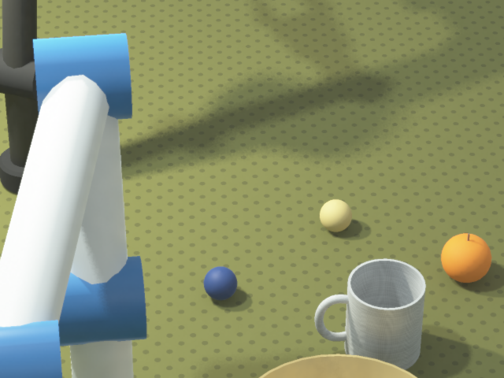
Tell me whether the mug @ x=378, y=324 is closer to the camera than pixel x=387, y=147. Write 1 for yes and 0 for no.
1
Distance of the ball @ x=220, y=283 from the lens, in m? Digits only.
2.21
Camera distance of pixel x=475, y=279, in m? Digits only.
2.24
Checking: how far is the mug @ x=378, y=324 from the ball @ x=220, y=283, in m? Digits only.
0.21
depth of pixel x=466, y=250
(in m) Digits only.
2.23
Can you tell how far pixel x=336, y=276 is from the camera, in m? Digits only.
2.27
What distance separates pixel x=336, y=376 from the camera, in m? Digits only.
2.10
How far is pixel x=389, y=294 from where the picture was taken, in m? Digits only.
2.17
